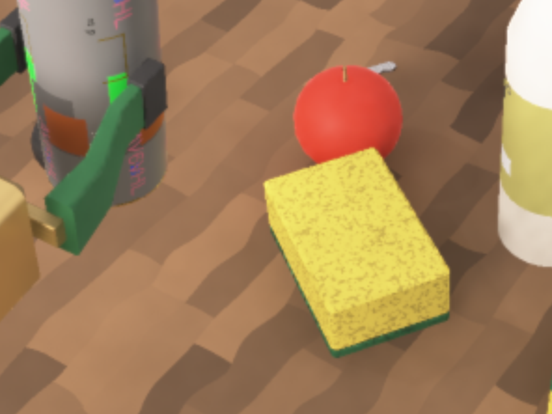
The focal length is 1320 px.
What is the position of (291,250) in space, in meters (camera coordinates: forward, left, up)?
(0.712, -0.009, -0.024)

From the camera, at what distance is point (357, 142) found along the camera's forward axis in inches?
29.53

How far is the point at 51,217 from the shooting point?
0.473 meters

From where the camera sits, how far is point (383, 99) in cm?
75.4

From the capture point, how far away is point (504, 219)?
2.374 ft

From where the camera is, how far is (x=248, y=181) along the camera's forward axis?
0.790 m

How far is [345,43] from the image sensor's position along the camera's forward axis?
2.861ft

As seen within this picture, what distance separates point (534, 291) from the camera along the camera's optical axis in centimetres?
71.1

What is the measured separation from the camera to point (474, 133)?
2.632 feet

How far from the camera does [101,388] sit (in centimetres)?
69.3
